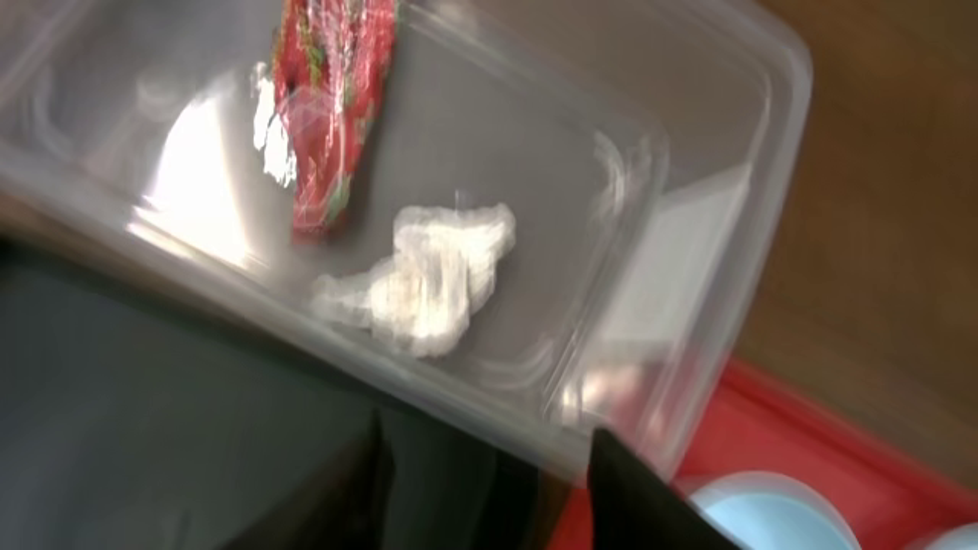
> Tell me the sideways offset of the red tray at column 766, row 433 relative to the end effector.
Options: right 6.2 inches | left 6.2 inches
right 6.2 inches
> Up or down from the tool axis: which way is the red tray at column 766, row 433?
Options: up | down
down
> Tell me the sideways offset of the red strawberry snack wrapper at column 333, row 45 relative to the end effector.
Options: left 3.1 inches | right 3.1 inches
left 3.1 inches
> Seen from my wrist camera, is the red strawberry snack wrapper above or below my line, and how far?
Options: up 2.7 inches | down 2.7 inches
up 2.7 inches
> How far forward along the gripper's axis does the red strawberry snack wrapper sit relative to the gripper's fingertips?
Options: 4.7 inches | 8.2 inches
8.2 inches
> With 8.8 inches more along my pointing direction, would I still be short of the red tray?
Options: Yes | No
No
